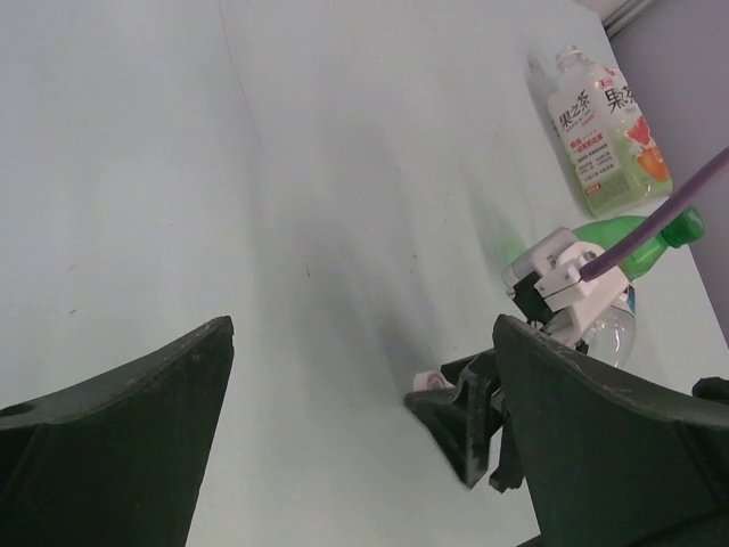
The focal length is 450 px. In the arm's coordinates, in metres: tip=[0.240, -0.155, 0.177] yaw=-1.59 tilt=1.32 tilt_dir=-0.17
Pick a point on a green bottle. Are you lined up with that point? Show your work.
Green bottle: at (685, 230)
Going straight down, the gripper lands at: (239, 393)
Offset right in the image ≈ 0.275 m
Offset up in the image ≈ 0.113 m
Image right, in the arm's axes = (cos(yaw), sin(yaw)) = (cos(-1.59), sin(-1.59)) = (-0.019, -1.000)
Image up, in the arm's axes = (-sin(yaw), cos(yaw)) = (1.000, -0.019)
Move = offset right * image right + offset up * image up = 0.275 * (-0.019, -1.000) + 0.113 * (1.000, -0.019) = (0.108, -0.277) m
Target = tip + move = (0.240, -0.155) + (0.108, -0.277) = (0.348, -0.432) m
Distance to move = sqrt(0.108^2 + (-0.277)^2) = 0.297 m
Lined up (within 0.02 m)? 0.297 >= 0.02, so no
